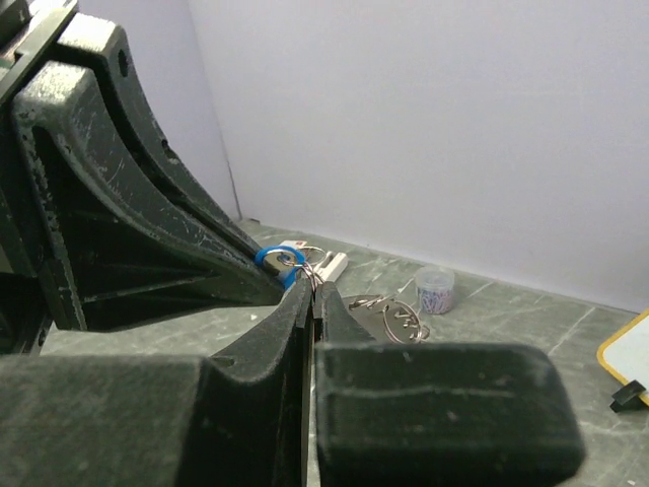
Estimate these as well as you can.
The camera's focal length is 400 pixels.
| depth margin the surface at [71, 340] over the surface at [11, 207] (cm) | 56.3 |
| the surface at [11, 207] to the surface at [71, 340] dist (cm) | 69.0 |
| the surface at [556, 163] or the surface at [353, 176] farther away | surface at [353, 176] |
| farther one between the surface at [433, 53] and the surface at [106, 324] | surface at [433, 53] |
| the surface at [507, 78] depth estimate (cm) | 55.6 |
